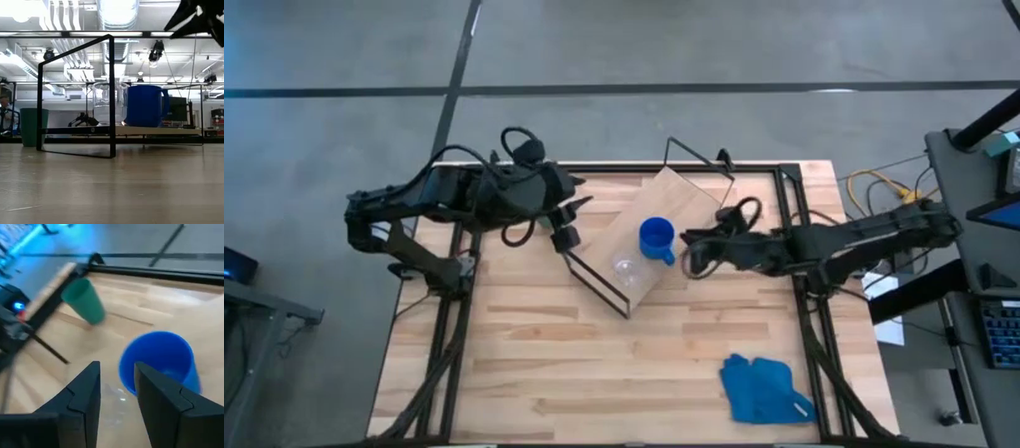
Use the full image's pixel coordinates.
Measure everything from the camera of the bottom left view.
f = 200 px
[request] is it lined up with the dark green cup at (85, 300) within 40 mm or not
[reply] No
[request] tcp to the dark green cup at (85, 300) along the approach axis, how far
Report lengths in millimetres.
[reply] Approx. 368 mm
